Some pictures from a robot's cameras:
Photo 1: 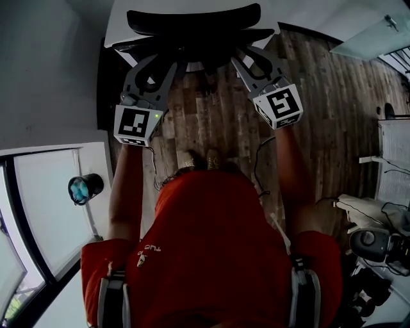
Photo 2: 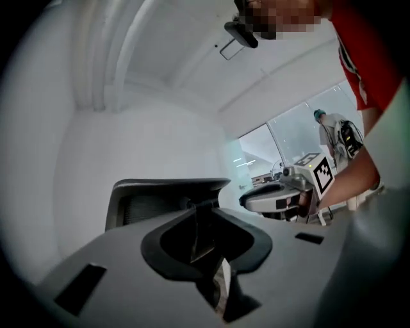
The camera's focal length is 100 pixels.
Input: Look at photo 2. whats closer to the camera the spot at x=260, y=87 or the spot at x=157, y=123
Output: The spot at x=157, y=123
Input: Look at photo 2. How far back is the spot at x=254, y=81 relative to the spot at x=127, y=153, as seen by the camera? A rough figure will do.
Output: 4 feet
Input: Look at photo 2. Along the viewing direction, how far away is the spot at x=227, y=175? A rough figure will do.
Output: 6 feet
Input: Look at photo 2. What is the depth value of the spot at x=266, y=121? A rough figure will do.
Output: 7 feet
